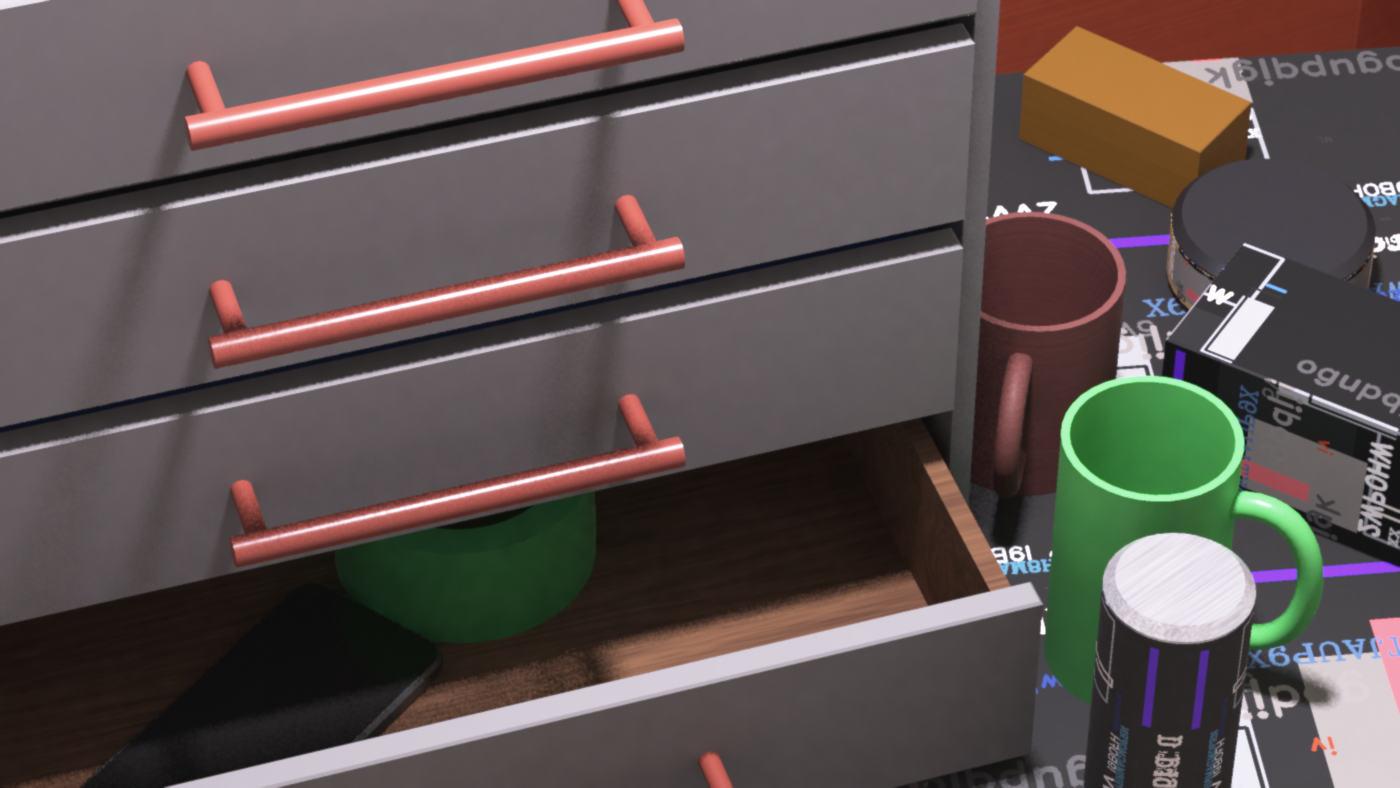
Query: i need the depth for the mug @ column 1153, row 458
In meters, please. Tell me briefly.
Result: Depth: 1.57 m.
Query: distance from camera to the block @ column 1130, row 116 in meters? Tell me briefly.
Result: 1.78 m.
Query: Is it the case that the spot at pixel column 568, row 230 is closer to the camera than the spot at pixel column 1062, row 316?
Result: Yes
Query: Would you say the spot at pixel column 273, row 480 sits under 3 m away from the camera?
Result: Yes
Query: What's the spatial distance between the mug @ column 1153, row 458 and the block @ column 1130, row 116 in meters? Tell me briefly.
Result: I'd say 0.25 m.
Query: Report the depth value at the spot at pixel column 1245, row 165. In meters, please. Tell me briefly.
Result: Estimated at 1.76 m.
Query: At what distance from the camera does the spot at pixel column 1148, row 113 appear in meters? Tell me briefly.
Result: Roughly 1.78 m from the viewpoint.
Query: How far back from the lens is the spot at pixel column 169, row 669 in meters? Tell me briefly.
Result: The camera is 1.58 m from the spot at pixel column 169, row 669.
